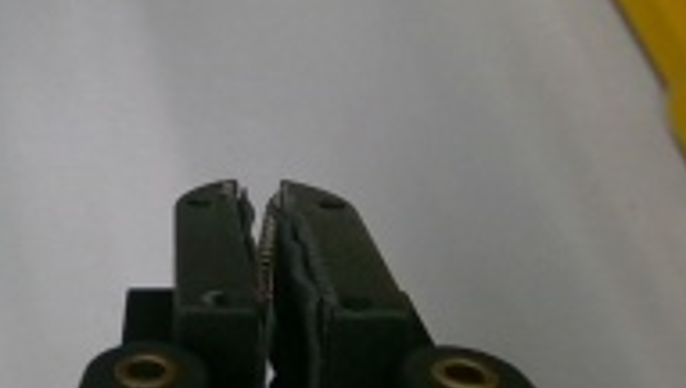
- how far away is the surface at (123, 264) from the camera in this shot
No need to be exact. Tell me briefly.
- 21 cm or so.
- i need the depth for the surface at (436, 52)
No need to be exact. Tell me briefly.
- Around 24 cm.
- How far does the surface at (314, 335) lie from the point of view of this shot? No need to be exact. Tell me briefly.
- Around 8 cm.
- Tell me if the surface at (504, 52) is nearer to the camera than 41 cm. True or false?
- true
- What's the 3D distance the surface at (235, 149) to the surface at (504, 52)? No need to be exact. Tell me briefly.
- That's roughly 8 cm.
